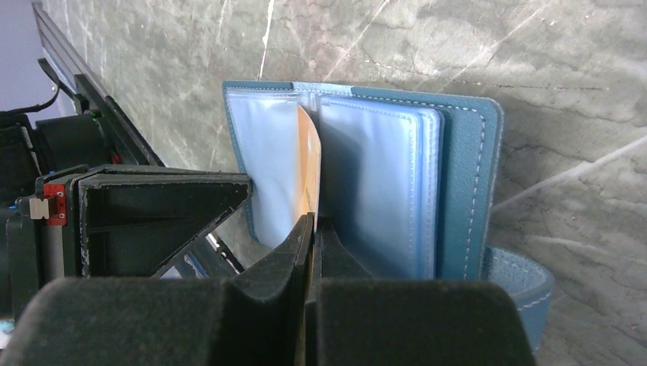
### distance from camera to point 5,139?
30.3 cm

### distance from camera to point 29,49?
53.4 cm

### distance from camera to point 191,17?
20.0 cm

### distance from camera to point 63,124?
35.1 cm

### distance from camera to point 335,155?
13.9 cm

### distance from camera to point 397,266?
12.6 cm

